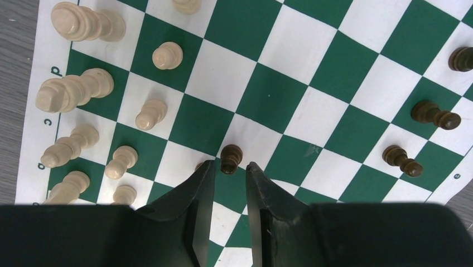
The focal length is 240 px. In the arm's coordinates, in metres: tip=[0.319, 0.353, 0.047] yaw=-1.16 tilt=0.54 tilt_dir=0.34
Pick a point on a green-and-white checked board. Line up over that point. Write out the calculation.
Green-and-white checked board: at (298, 83)
Spot straight below the gripper: (228, 160)
Gap right in the picture ≈ 0.048 m
Gap up in the picture ≈ 0.047 m
Picture right, in the arm's axes = (cos(yaw), sin(yaw)) = (cos(-1.16), sin(-1.16)) = (0.399, -0.917)
Picture up, in the arm's axes = (-sin(yaw), cos(yaw)) = (0.917, 0.399)
Move = gap right × picture right + gap up × picture up = 0.048 × (0.399, -0.917) + 0.047 × (0.917, 0.399) = (0.062, -0.025) m
Target = tip + move = (0.319, 0.353) + (0.062, -0.025) = (0.381, 0.328) m
Distance to move = √(0.062² + (-0.025)²) = 0.067 m
Already lined up (within 0.02 m)? 0.067 ≥ 0.02, so no
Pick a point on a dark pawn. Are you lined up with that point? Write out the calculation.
Dark pawn: at (426, 112)
Spot straight below the gripper: (228, 160)
Gap right in the picture ≈ 0.136 m
Gap up in the picture ≈ 0.028 m
Picture right, in the arm's axes = (cos(yaw), sin(yaw)) = (cos(-1.16), sin(-1.16)) = (0.399, -0.917)
Picture up, in the arm's axes = (-sin(yaw), cos(yaw)) = (0.917, 0.399)
Move = gap right × picture right + gap up × picture up = 0.136 × (0.399, -0.917) + 0.028 × (0.917, 0.399) = (0.080, -0.114) m
Target = tip + move = (0.319, 0.353) + (0.080, -0.114) = (0.399, 0.239) m
Distance to move = √(0.080² + (-0.114)²) = 0.139 m
Lined up (within 0.02 m)? 0.139 ≥ 0.02, so no
